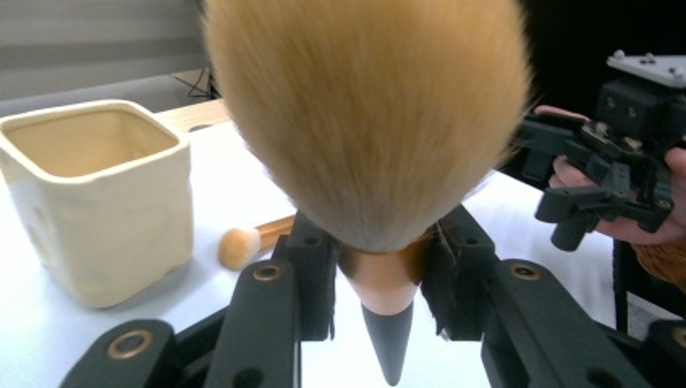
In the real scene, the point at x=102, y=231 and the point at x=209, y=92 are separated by 1.870 meters, point to point.
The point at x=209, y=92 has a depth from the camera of 1.878 meters.
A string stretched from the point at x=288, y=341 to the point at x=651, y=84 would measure 0.308 meters.
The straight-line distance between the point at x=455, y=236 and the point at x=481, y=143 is 0.026 meters.
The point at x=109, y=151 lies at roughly 0.251 meters from the camera.
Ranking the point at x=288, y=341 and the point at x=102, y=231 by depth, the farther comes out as the point at x=102, y=231.
